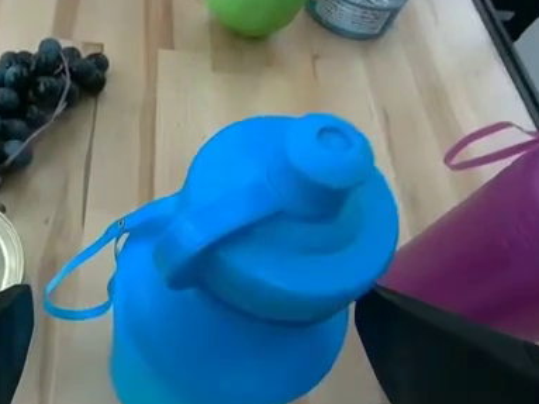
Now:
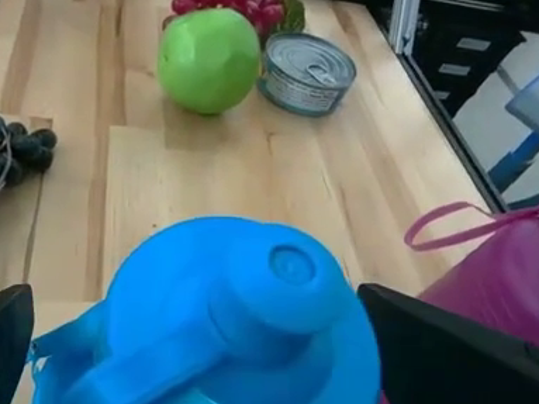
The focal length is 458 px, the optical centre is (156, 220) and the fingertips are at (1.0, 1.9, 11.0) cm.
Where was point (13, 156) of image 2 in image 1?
[71, 79]
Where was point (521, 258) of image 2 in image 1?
out of view
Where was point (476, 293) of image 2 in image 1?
[505, 206]
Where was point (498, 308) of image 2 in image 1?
[525, 219]
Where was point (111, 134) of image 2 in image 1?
[160, 58]
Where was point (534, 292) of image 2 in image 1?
out of view
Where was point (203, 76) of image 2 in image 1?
out of view
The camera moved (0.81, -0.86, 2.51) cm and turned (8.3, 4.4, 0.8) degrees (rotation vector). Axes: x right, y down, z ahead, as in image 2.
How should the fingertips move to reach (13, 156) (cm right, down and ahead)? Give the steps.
In image 1: (71, 79)
Lens distortion: small
Without the rotation = (71, 79) rotated by (-8.3, -4.4, -0.8) degrees = (36, 149)
Shift in x = 36 - 13 = 23 px
Pixels from centre = 36 - 156 = -120 px
Depth = (focal length * move right - pixels from centre * move ahead) / shift = (458 * 0.81 - (-120) * 2.51) / 23 = (370.98 - (-301.2)) / 23 = 672.18 / 23 = 29.2 cm
Right of the camera = (x - centre x) * depth / focal length = (13 - 156) * 29.2 / 458 = -9.1 cm
Down from the camera = (y - centre y) * depth / focal length = (156 - 220) * 29.2 / 458 = -4.1 cm
Offset = (right, down, depth) - fingertips = (-9.1, -4.1, 29.2) - (1.0, 1.9, 11.0) = (-10.1, -6.0, 18.2) cm
Would the fingertips close on that exact spot? no
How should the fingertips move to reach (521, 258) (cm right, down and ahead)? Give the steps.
In image 1: out of view, so can't triangulate
Depth: about 15.9 cm
Right of the camera: about 12.9 cm
Down from the camera: about 1.3 cm
Offset = (right, down, depth) - fingertips = (12.9, 1.3, 15.9) - (1.0, 1.9, 11.0) = (11.9, -0.6, 4.9) cm
Would the fingertips close on that exact spot? no
